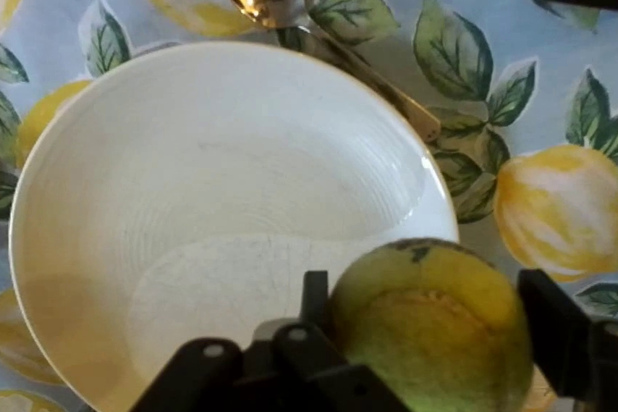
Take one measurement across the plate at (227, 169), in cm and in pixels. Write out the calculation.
Actual size ≈ 19.4 cm
Opposite edges: (18, 297), (384, 101)
Size in the image = sqrt((384 - 18)^2 + (297 - 101)^2) = 415 px
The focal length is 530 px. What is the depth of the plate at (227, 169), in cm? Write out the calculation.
Distance from the camera = focal length * actual size / size in the image = 530 * 19.4 / 415 = 24.8 cm
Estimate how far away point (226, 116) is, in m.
0.25
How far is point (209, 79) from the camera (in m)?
0.23
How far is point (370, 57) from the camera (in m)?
0.25
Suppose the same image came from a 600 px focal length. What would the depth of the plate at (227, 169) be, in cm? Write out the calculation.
Distance from the camera = focal length * actual size / size in the image = 600 * 19.4 / 415 = 28.0 cm
